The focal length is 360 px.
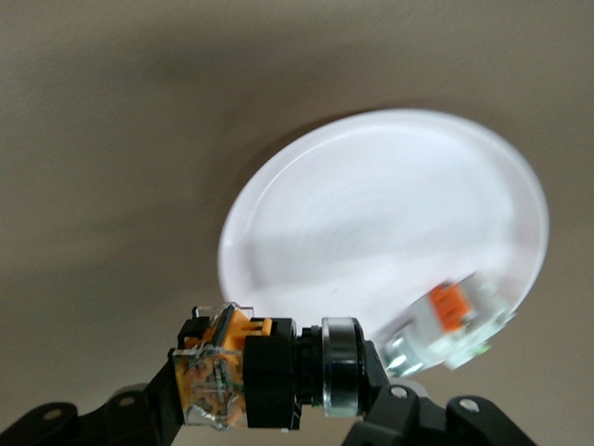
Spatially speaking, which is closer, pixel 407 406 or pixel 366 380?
pixel 407 406

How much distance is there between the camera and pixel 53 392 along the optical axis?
286 millimetres

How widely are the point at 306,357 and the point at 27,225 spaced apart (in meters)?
0.19

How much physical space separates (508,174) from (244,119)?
143 millimetres

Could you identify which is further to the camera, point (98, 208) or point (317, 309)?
point (317, 309)

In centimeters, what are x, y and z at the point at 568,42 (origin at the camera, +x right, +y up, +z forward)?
(12.7, 8.6, 16.8)

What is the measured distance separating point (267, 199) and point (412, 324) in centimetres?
12.6

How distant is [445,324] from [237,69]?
184mm

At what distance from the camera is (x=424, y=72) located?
174 mm

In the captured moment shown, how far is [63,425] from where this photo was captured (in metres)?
0.10

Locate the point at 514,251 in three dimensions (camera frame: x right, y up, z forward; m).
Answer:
(0.131, -0.016, 0.216)

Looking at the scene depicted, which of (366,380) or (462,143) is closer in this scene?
(366,380)

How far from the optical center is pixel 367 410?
0.412 feet

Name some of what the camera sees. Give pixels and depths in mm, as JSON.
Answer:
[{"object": "plate", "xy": [371, 224], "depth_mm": 212}, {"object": "orange switch", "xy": [270, 367], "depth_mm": 119}]

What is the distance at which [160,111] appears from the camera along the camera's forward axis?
0.18 metres

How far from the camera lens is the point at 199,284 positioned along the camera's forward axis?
235 mm

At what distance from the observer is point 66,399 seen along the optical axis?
0.29 meters

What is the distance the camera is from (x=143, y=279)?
0.23 meters
